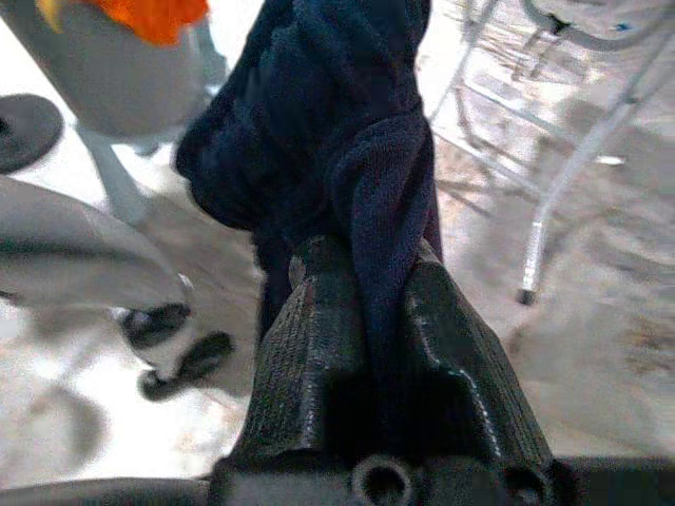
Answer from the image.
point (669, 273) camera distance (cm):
100
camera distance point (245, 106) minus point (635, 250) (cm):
-92
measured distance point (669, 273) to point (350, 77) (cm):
121
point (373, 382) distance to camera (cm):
6
